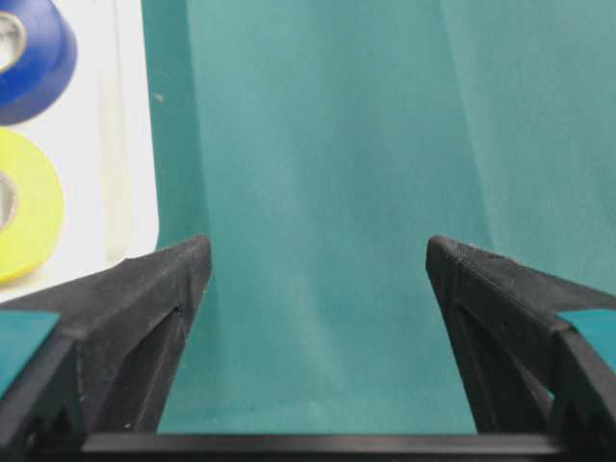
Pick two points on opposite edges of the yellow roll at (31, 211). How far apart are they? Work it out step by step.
Real span ≈ 6.0 cm
Opposite edges: (31, 143), (31, 270)
Span in pixels = 270 − 143 = 127 px
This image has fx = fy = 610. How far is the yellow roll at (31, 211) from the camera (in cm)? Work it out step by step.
Depth = focal length × real span ÷ span in pixels = 610 × 6.0 ÷ 127 = 28.8 cm
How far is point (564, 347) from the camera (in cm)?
9.2
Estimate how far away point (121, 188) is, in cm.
30.3
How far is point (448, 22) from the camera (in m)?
0.305
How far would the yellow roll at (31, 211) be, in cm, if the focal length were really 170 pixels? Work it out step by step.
Depth = focal length × real span ÷ span in pixels = 170 × 6.0 ÷ 127 = 8.0 cm
